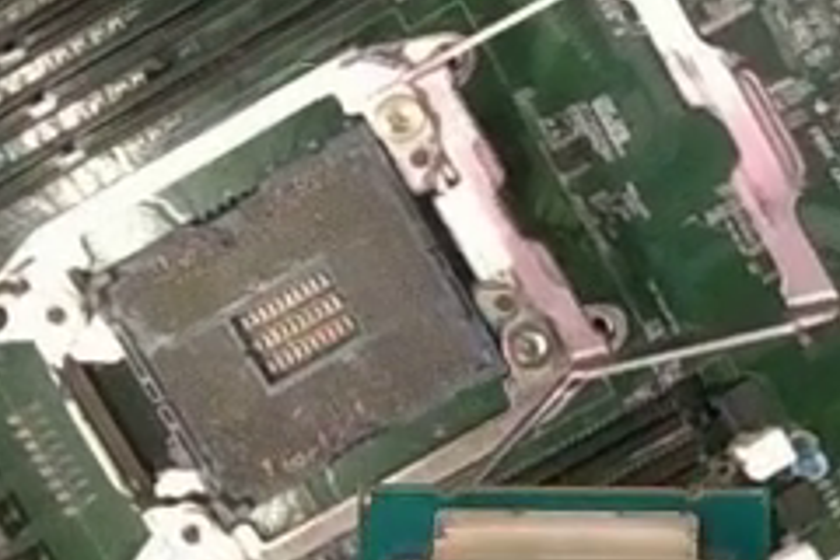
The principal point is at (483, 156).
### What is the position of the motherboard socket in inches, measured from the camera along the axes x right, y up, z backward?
(-1.5, -1.2, -9.9)

